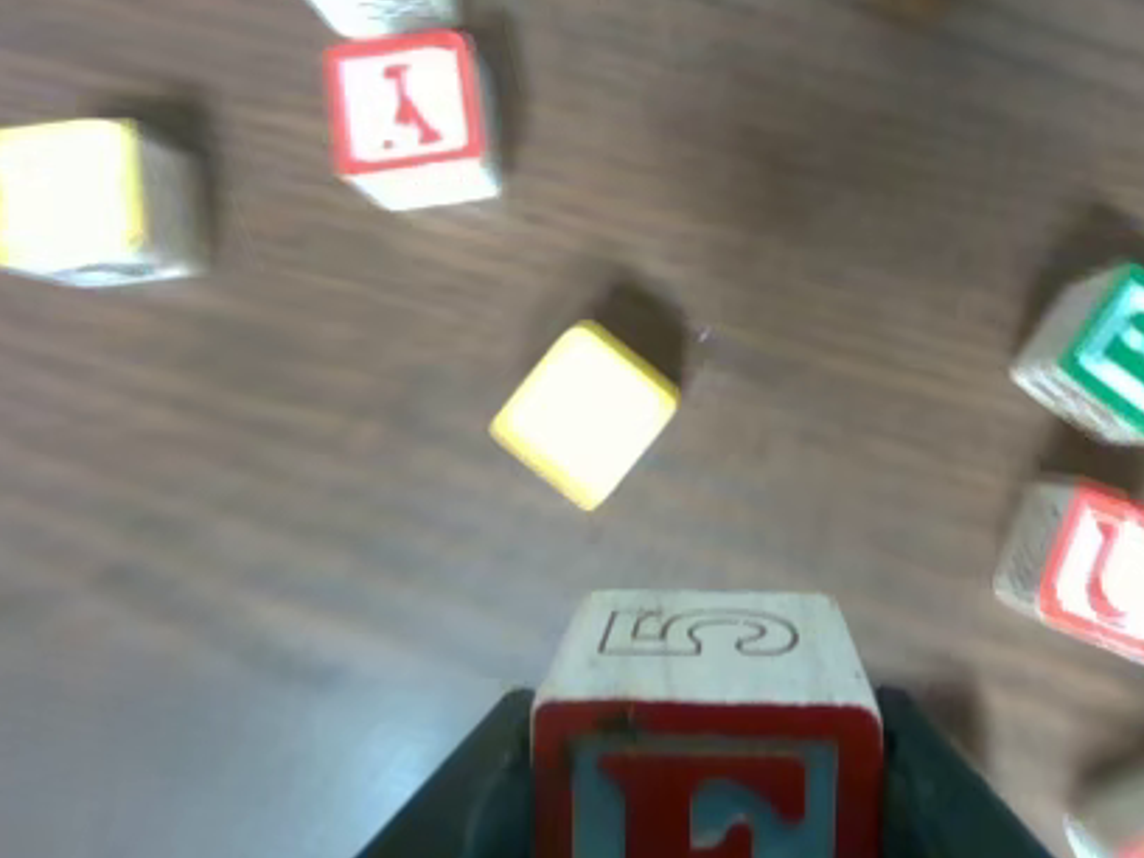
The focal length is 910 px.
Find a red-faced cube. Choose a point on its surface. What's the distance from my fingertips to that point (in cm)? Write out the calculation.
Where the fingertips would meet: at (679, 743), depth ~ 9.5 cm
Red-faced cube: at (702, 710), depth ~ 7.5 cm
Forward = object depth - fingertip depth = 7.5 - 9.5 = -2.0 cm
Right of the fingertips ~ 0.2 cm
Down from the fingertips ~ -1.0 cm
Distance = sqrt(forward**2 + right**2 + down**2) = sqrt((-2.0)**2 + 0.2**2 + (-1.0)**2) = 2.2 cm
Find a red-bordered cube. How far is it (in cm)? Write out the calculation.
Location: (1103, 562)
Edges: (1074, 634), (1126, 500)
Span in pixels = sqrt((1126 - 1074)**2 + (634 - 500)**2) = 144 px
Actual span ~ 3.2 cm
Depth = focal length * actual span / span in pixels = 910 * 3.2 / 144 = 20.2 cm
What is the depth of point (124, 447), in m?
0.231
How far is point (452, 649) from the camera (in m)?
0.231
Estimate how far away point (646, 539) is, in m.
0.232
